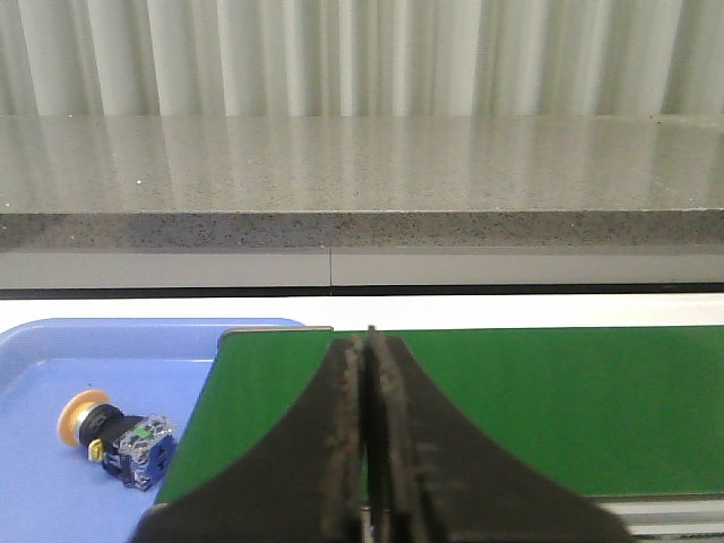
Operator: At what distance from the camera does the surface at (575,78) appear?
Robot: 1.051 m.
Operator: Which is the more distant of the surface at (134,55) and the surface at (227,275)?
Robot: The surface at (134,55).
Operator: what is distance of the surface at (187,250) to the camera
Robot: 0.578 m.
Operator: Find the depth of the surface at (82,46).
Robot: 1.101 m.
